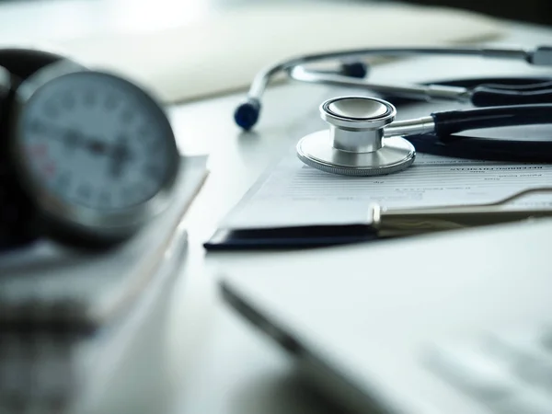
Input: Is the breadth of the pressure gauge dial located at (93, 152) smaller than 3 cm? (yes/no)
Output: No.
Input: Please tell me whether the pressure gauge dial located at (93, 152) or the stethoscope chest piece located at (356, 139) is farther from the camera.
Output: The stethoscope chest piece is more distant.
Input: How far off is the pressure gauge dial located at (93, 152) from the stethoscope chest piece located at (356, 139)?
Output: Looks like 5.9 in.
